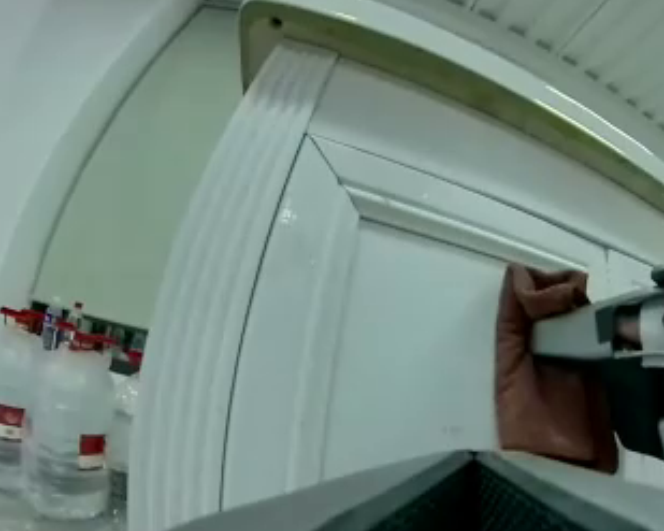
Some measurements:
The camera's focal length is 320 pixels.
Question: For this image, determine the depth of pixel column 254, row 179. Give it in mm. Reply in plain English.
Answer: By my estimate, pixel column 254, row 179 is 214 mm from the camera.

Question: depth of pixel column 475, row 132
Give it in mm. Reply in plain English.
Answer: Pixel column 475, row 132 appears at a camera distance of 255 mm.

Question: Relative to pixel column 643, row 340, how far back does pixel column 310, row 147 sit? Give it in mm. Reply in plain English.
Answer: Compared with pixel column 643, row 340, pixel column 310, row 147 is farther from the lens by 126 mm.

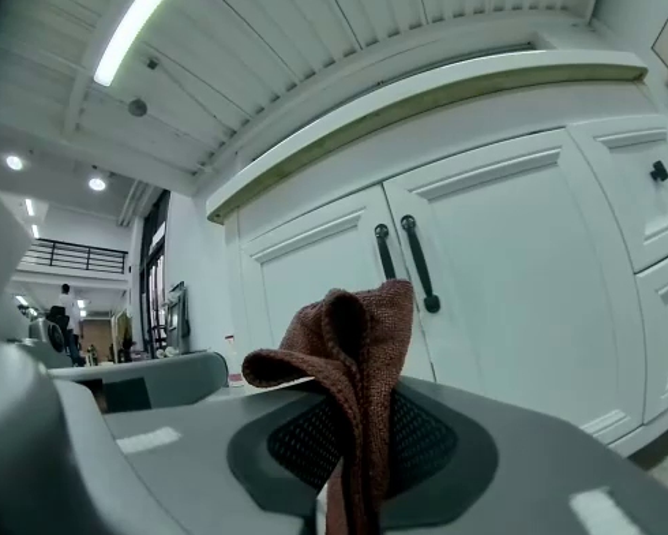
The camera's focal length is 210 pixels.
Question: For this image, determine the depth of pixel column 344, row 268. Give it in mm. Reply in plain English.
Answer: By my estimate, pixel column 344, row 268 is 294 mm from the camera.

Question: depth of pixel column 269, row 306
Give it in mm. Reply in plain English.
Answer: Pixel column 269, row 306 appears at a camera distance of 352 mm.

Question: Relative to pixel column 528, row 273, how far back does pixel column 480, row 97 sit? Give it in mm. Reply in plain English.
Answer: Compared with pixel column 528, row 273, pixel column 480, row 97 is farther from the lens by 40 mm.

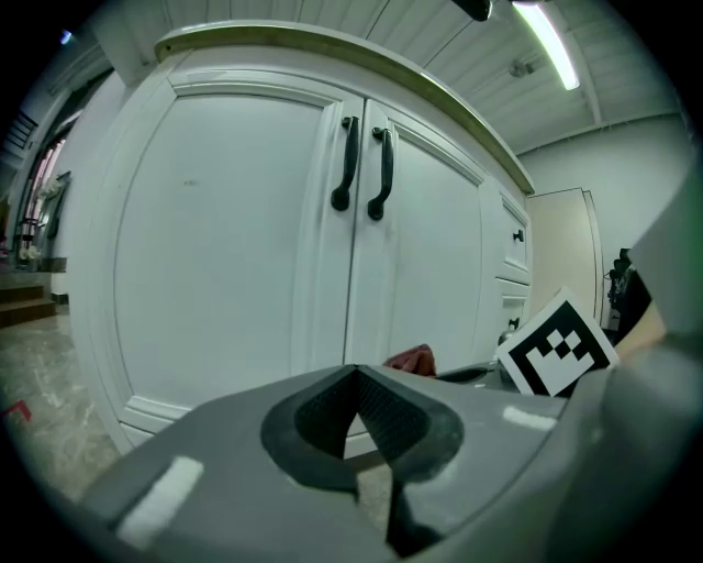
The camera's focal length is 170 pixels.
Question: For this image, determine the depth of pixel column 469, row 346. Give it in mm. Reply in plain English.
Answer: By my estimate, pixel column 469, row 346 is 241 mm from the camera.

Question: depth of pixel column 271, row 263
Give it in mm. Reply in plain English.
Answer: Pixel column 271, row 263 appears at a camera distance of 132 mm.

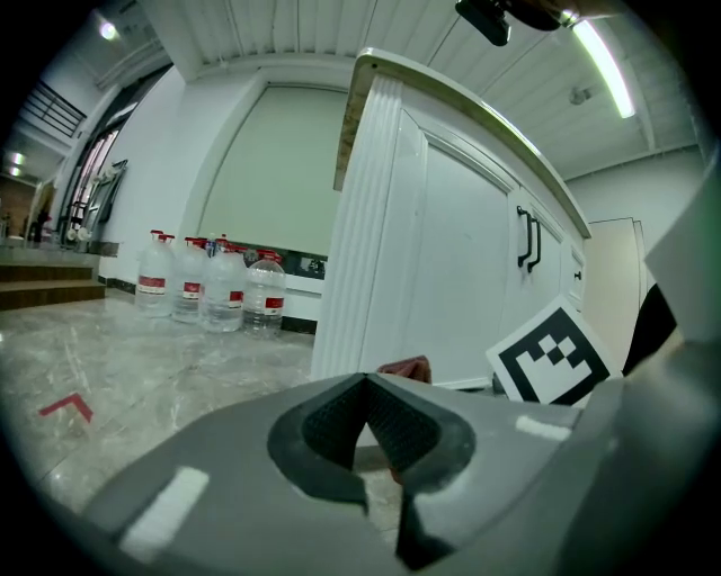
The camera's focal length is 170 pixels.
Question: For this image, determine the depth of pixel column 420, row 306. Give it in mm. Reply in plain English.
Answer: By my estimate, pixel column 420, row 306 is 198 mm from the camera.

Question: depth of pixel column 489, row 342
Give it in mm. Reply in plain English.
Answer: Pixel column 489, row 342 appears at a camera distance of 233 mm.

